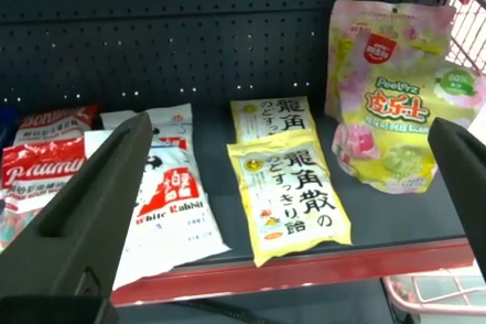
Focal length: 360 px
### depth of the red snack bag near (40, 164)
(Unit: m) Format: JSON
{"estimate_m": 0.491}

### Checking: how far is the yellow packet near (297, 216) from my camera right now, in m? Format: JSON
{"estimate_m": 0.452}

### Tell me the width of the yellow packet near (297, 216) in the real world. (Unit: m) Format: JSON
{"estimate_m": 0.120}

